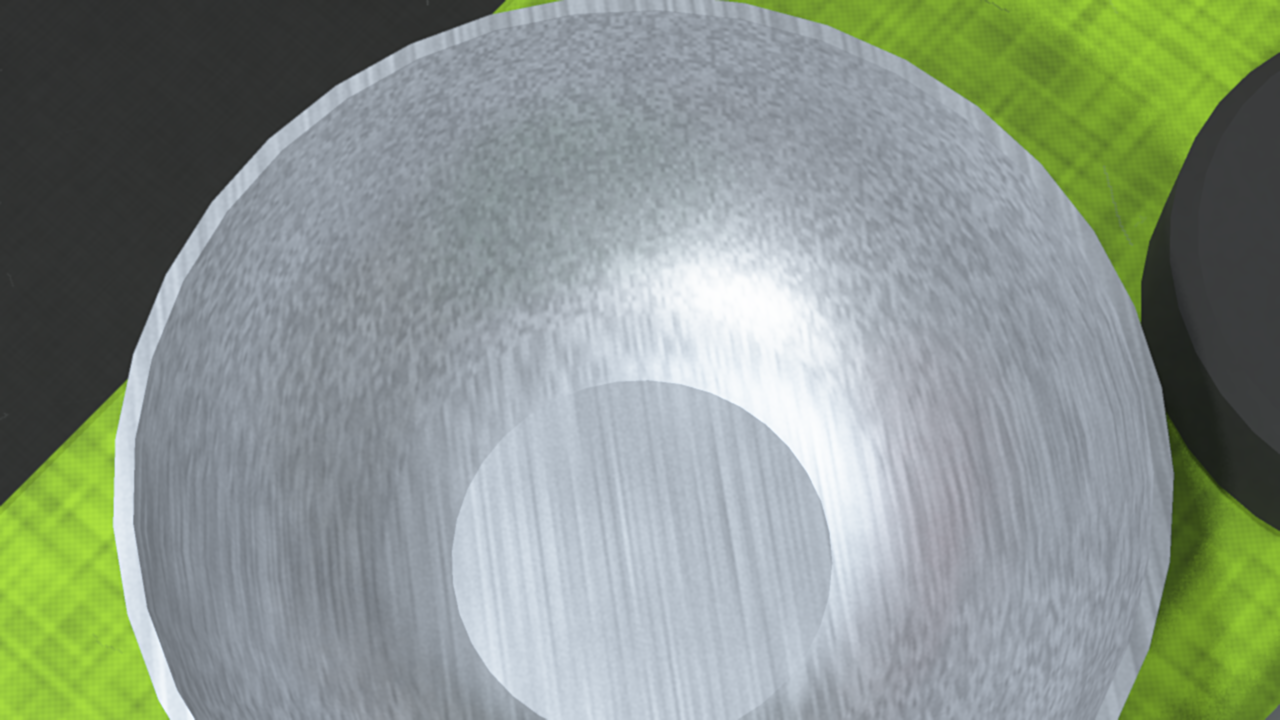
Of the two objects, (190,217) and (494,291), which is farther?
(190,217)

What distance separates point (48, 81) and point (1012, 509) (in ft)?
3.253

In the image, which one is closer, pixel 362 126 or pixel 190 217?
pixel 362 126

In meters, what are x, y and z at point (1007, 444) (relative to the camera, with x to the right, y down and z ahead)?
(0.062, 0.014, 0.430)

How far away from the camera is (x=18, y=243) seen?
129.5 cm

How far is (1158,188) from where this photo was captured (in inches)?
18.65

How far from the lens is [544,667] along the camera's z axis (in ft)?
1.426

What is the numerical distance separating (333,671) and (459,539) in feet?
0.115

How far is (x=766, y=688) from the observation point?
1.422ft

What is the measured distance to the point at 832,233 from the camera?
0.445 meters

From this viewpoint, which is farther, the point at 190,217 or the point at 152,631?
the point at 190,217

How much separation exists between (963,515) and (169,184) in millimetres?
930

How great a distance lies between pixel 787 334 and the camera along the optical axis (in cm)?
45.3

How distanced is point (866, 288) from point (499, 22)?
0.263ft

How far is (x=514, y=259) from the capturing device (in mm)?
451

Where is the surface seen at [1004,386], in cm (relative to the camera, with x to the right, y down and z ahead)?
(6.2, 0.5, 43.1)

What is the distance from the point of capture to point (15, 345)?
127.4cm

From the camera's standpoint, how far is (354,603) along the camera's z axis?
0.432 metres

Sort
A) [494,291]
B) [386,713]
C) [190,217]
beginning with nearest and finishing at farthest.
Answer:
[386,713] → [494,291] → [190,217]

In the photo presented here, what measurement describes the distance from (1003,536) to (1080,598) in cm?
2.4

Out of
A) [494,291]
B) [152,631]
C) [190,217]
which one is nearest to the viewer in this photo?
[152,631]

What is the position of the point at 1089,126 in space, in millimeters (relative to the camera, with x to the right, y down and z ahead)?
(85, -44, 479)
